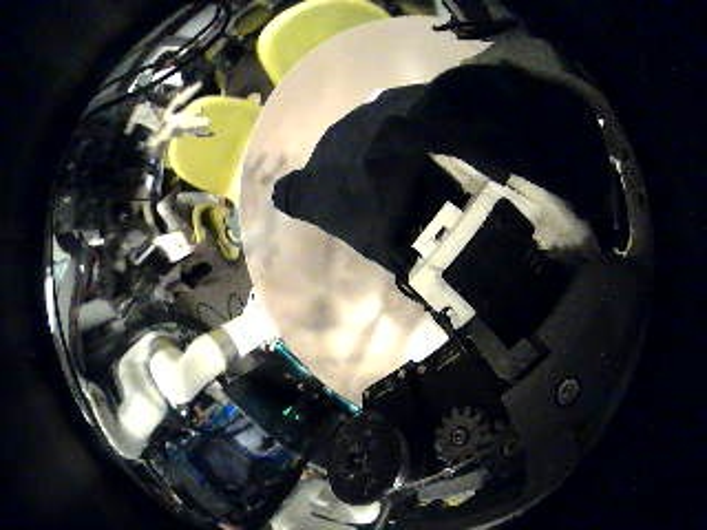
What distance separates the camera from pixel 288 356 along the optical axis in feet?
1.386

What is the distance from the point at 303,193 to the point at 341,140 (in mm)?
80

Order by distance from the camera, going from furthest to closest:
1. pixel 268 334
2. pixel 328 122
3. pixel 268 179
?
1. pixel 268 334
2. pixel 268 179
3. pixel 328 122

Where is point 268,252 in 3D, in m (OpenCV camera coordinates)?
(-0.147, -0.015, 0.291)

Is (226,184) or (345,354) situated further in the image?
(226,184)

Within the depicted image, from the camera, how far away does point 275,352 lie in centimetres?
44.5

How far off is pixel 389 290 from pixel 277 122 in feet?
1.152

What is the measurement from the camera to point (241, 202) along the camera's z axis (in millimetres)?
300

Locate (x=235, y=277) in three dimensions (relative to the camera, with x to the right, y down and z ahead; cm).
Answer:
(-118.6, 17.4, 155.0)

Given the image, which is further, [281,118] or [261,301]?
[261,301]

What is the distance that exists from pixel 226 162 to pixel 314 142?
74.4 centimetres

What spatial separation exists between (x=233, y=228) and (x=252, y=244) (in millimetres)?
1244

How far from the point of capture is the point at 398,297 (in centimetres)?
21.8

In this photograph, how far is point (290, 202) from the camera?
208 mm

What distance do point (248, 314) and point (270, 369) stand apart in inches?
9.41

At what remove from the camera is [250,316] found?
1.266 ft

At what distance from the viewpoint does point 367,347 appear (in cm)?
25.1

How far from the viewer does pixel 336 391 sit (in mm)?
302

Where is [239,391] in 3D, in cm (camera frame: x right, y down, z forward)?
(-28.7, 34.9, 31.5)

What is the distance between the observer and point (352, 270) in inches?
9.27

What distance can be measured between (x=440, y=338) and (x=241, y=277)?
177.1cm

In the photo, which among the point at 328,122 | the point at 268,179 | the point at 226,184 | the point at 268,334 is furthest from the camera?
the point at 226,184
